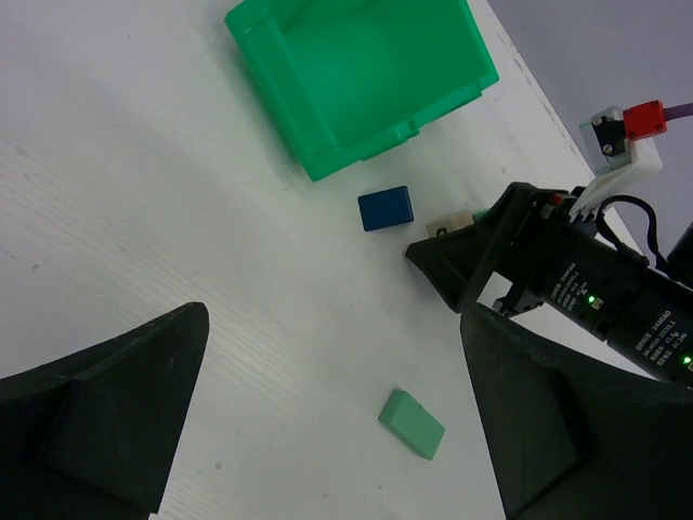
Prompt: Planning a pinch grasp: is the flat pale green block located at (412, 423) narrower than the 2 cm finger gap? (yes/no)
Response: no

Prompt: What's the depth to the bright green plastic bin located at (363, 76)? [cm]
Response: 36.1 cm

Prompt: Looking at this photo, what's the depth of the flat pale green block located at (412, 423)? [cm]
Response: 33.4 cm

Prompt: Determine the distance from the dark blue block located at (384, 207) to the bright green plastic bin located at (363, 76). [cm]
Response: 11.8 cm

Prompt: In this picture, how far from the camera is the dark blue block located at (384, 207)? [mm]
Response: 342 mm

